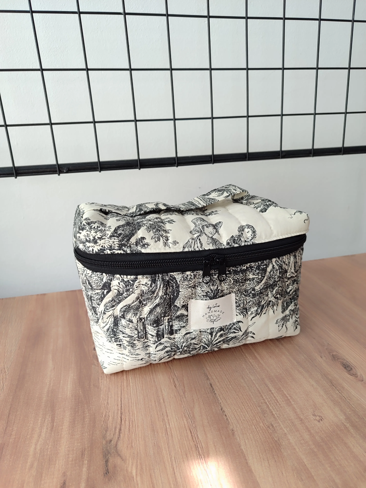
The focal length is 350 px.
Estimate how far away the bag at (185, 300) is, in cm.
39.9
